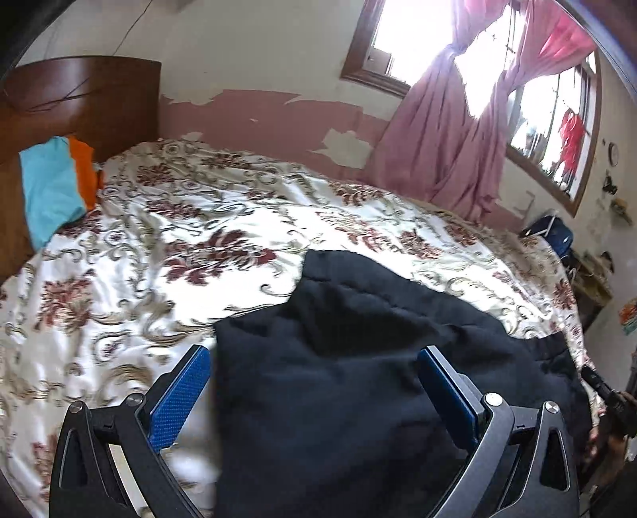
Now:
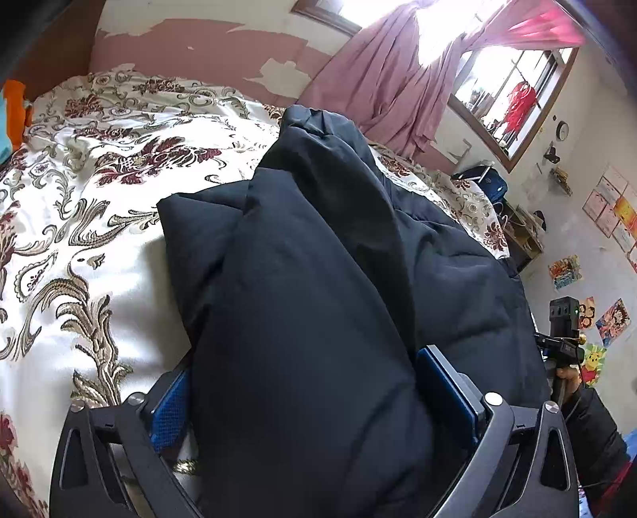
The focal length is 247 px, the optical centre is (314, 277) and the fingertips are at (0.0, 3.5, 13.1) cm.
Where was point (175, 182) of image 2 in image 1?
[234, 290]
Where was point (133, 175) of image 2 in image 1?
[198, 272]
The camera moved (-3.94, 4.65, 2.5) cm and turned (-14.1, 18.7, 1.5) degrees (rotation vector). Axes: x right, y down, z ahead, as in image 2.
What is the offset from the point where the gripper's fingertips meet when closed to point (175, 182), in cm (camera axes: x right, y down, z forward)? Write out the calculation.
Same point in image 1: (234, 290)
Lens distortion: too large to triangulate
Estimated depth ≈ 19.3 cm
Right of the camera ≈ -13.1 cm
Down from the camera ≈ -9.0 cm
Offset = (right, down, depth) - fingertips = (-13.1, -9.0, 19.3) - (0.0, 3.5, 13.1) = (-13.1, -12.5, 6.2) cm
Between the fingers? no
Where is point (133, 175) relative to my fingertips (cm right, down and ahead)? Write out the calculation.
Same point in image 1: (198, 272)
Lens distortion: too large to triangulate
Estimated depth ≈ 20.2 cm
Right of the camera ≈ -20.2 cm
Down from the camera ≈ -11.5 cm
Offset = (right, down, depth) - fingertips = (-20.2, -11.5, 20.2) - (0.0, 3.5, 13.1) = (-20.2, -15.0, 7.1) cm
Between the fingers? no
